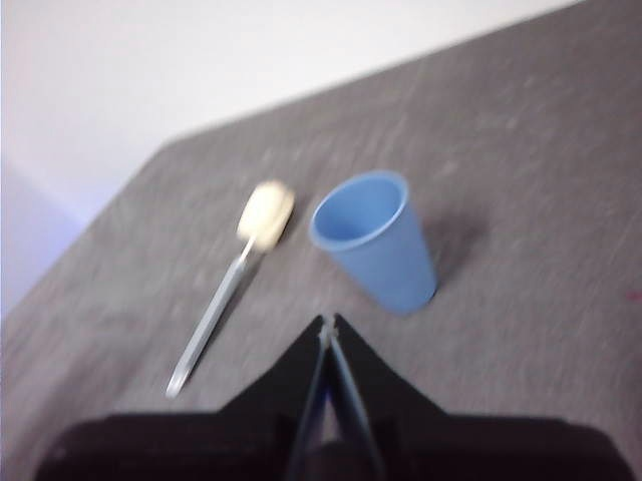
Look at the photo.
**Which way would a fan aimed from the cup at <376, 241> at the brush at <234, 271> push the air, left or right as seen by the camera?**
left

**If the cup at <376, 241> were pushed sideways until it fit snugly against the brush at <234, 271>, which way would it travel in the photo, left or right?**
left

